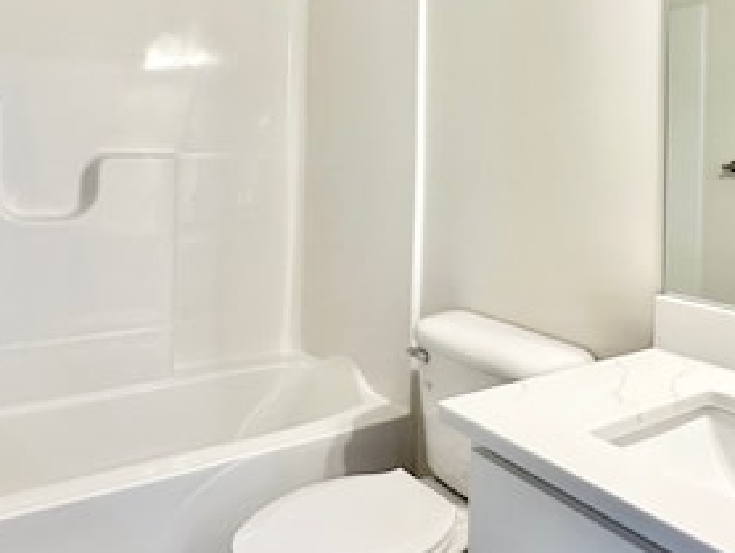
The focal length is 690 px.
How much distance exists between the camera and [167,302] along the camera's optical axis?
241 centimetres

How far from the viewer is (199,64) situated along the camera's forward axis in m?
2.32

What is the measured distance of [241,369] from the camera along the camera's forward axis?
100.0 inches

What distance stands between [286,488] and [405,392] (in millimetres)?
410

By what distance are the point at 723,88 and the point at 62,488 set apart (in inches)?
64.2

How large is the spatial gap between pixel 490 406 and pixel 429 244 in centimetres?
99

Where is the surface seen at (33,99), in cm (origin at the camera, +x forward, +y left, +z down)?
(209, 102, -56)

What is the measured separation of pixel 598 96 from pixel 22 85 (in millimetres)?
1685

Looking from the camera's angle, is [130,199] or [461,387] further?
[130,199]

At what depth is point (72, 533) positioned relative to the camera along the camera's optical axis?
65.1 inches

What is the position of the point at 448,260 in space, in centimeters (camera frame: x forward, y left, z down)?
(195, -23, -6)

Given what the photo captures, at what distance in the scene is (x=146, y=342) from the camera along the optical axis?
239 cm

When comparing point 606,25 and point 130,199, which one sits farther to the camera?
point 130,199

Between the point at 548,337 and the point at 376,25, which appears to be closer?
the point at 548,337

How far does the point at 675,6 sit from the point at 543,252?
0.63 m

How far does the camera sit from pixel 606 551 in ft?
2.80

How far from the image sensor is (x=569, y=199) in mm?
1551

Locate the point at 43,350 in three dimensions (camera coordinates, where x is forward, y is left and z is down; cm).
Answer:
(224, 97, 19)

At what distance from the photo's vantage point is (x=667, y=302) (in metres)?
1.34

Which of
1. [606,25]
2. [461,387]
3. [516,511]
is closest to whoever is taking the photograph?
[516,511]

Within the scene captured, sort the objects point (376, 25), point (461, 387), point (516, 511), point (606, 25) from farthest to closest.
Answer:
point (376, 25) > point (461, 387) > point (606, 25) > point (516, 511)

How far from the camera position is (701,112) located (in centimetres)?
128

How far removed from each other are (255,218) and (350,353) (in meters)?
0.60
